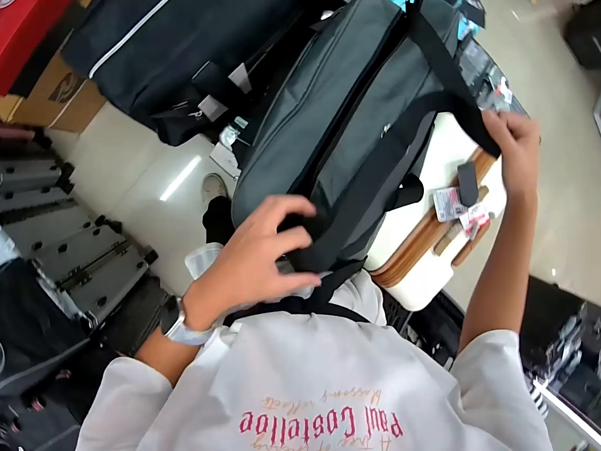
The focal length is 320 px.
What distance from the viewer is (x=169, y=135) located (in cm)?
57.8

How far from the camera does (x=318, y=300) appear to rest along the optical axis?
406mm

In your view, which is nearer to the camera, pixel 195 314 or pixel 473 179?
pixel 195 314

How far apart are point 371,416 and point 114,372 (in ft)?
0.908

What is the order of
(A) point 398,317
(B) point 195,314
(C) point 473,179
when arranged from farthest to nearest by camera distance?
1. (A) point 398,317
2. (C) point 473,179
3. (B) point 195,314

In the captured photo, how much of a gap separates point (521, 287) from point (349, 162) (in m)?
0.286

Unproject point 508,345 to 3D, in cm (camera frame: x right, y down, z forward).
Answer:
(25.6, 14.6, 31.1)

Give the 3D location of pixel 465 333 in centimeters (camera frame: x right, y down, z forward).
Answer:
(23.8, 15.2, 39.9)

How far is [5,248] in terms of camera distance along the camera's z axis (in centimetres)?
59.1

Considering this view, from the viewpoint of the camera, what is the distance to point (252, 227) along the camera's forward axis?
0.339m

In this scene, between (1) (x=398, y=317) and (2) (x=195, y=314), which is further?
(1) (x=398, y=317)

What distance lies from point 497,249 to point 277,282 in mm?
285

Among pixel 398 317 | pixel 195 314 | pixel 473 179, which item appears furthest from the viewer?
pixel 398 317

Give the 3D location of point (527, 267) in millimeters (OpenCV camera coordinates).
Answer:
(294, 56, 339)

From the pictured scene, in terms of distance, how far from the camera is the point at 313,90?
418mm

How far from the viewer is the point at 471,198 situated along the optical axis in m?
0.672

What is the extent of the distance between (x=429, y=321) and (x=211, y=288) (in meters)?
0.845

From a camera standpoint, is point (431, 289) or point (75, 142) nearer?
point (431, 289)

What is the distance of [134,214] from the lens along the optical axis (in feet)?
4.121

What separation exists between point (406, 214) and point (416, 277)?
5.68 inches

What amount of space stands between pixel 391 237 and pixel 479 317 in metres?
0.343

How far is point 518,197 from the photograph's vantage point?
0.321 meters

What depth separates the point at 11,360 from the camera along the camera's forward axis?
1.257 feet
